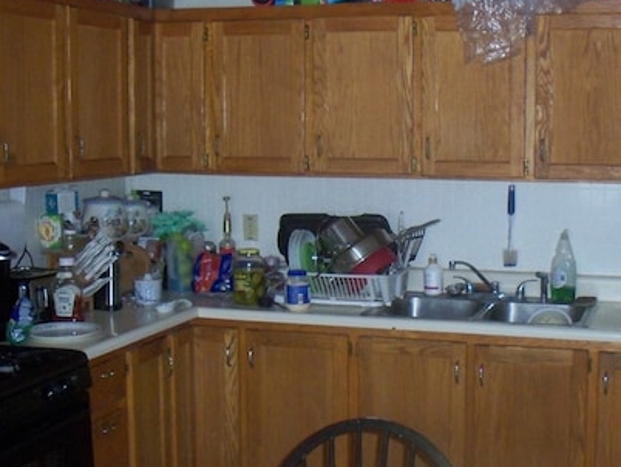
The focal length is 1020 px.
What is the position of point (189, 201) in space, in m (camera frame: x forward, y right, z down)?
(4.59, -0.54, -0.14)

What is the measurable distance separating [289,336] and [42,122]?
1.17 m

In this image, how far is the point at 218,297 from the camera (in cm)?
418

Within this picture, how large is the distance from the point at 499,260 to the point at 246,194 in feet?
3.76

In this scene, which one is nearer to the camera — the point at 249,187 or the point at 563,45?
the point at 563,45

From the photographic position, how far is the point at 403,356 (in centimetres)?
371

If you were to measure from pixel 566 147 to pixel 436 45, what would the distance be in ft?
2.05

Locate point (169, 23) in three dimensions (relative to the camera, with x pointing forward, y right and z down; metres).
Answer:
(4.21, -0.58, -0.86)

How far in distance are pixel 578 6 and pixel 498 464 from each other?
1.69 metres

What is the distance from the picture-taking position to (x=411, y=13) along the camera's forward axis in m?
3.87

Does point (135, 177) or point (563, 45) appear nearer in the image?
point (563, 45)

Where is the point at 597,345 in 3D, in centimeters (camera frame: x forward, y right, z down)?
(345, 99, 39)

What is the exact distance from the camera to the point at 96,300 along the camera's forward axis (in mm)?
3933

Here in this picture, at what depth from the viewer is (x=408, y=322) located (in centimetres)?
367

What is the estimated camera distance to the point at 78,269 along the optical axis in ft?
12.4

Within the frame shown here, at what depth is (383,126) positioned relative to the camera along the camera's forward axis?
3.93 metres

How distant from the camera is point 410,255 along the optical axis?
164 inches

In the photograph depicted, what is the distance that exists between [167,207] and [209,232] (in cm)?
23

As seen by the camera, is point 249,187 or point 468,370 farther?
point 249,187

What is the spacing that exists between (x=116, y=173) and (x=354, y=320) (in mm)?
1110

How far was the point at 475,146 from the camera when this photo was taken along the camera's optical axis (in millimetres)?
3834
